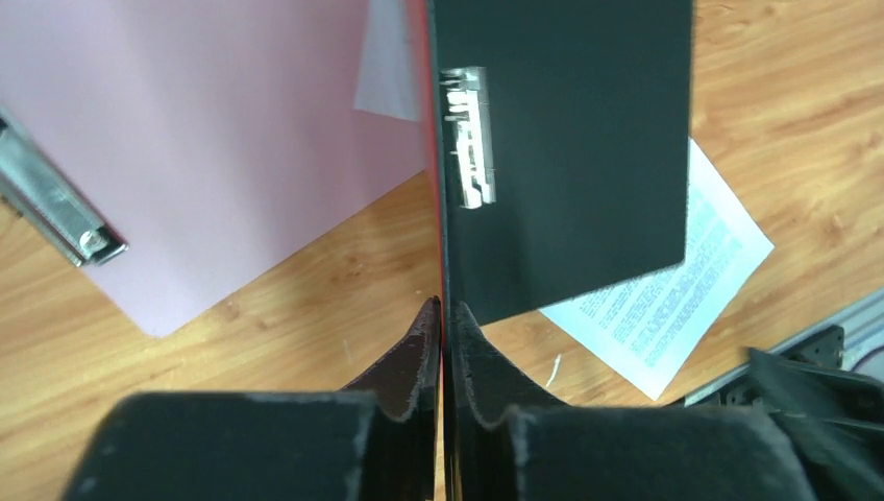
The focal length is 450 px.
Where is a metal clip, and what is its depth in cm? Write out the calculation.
Pixel: (38, 192)
Opposite edges: (23, 215), (63, 179)
Span in the image = sqrt((63 - 23)^2 + (215 - 179)^2) = 54 px
Real span ≈ 2.8 cm
Depth = focal length * real span / span in the image = 450 * 2.8 / 54 = 23.3 cm
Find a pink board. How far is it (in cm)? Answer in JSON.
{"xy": [179, 99], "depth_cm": 26.6}
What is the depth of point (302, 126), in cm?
29.4
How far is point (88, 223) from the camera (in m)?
0.26
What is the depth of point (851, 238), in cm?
53.4
